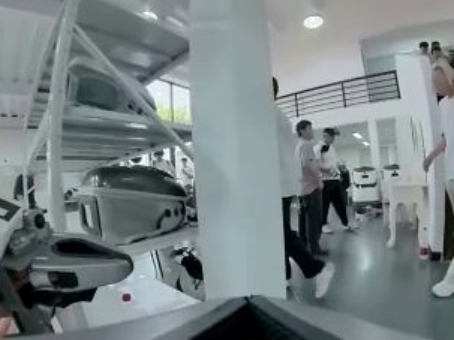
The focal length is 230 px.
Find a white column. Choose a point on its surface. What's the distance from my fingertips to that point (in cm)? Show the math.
Where the fingertips would meet: pixel (241, 299), depth: about 10.7 cm
White column: pixel (231, 78), depth: about 67.3 cm
Ahead = object depth - fingertip depth = 67.3 - 10.7 = 56.6 cm
Right of the fingertips: about -6.9 cm
Down from the fingertips: about -41.7 cm
Straight-line distance = sqrt(ahead^2 + right^2 + down^2) = sqrt(56.6^2 + (-6.9)^2 + (-41.7)^2) = 70.6 cm
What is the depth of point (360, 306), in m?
1.391
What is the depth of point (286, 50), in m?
5.660
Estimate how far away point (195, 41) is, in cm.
73.6
